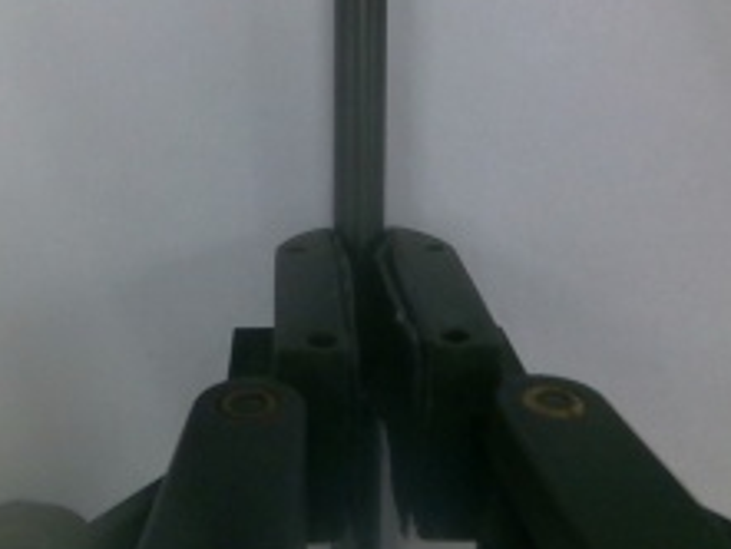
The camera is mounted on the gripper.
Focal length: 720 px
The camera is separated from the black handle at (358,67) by 102mm.
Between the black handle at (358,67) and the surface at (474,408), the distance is 53mm.
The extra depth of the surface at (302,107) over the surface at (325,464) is 35mm.
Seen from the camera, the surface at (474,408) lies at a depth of 73mm.
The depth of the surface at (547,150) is 109mm.
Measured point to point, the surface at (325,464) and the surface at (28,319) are 63mm apart.
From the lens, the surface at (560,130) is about 109mm away.
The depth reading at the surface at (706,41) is 108mm.
